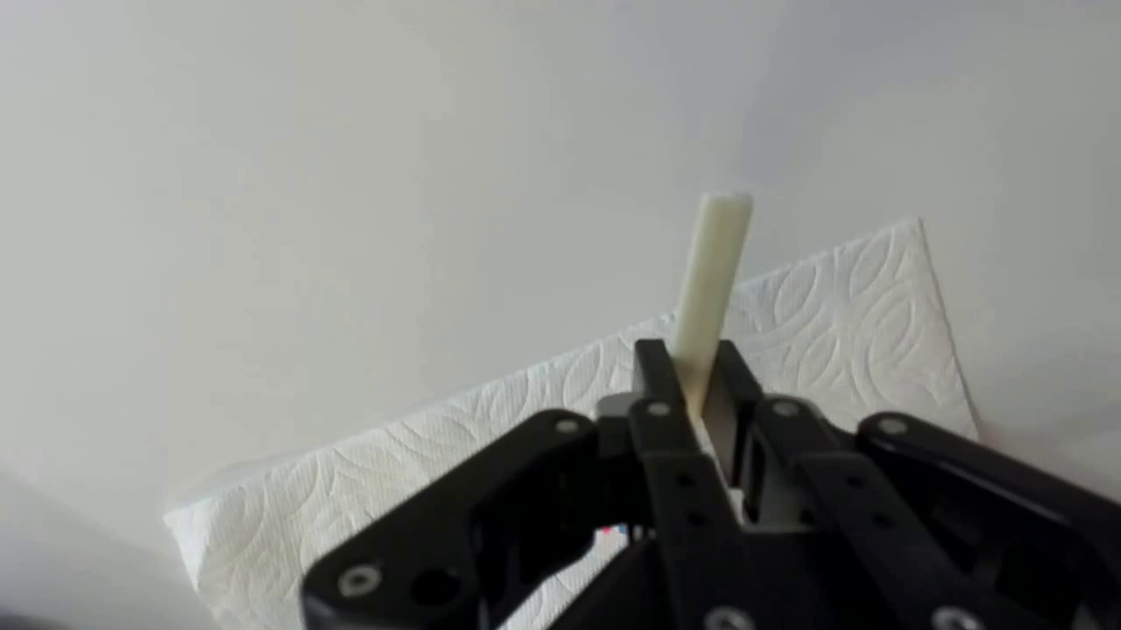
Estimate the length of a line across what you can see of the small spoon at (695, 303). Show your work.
True span ≈ 1.1 cm
Edge pixels: (679, 300), (726, 311)
Apparent span = √((726 - 679)² + (311 - 300)²) = 48 px
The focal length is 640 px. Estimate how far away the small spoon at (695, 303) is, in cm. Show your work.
Depth = focal length · true span / apparent span = 640 · 1.1 / 48 = 14.7 cm
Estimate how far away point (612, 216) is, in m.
0.211
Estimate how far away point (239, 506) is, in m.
0.227
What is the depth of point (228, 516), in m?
0.227
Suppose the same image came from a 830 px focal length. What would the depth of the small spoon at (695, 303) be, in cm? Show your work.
Depth = focal length · true span / apparent span = 830 · 1.1 / 48 = 19.0 cm
